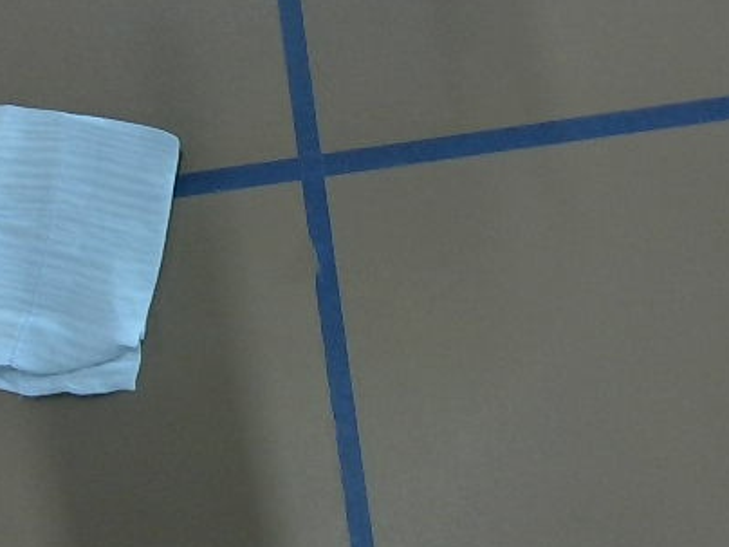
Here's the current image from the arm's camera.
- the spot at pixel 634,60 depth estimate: 14.0 inches
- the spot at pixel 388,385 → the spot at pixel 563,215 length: 4.1 inches
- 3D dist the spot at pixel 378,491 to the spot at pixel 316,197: 5.1 inches
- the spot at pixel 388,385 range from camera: 14.3 inches
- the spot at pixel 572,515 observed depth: 14.5 inches
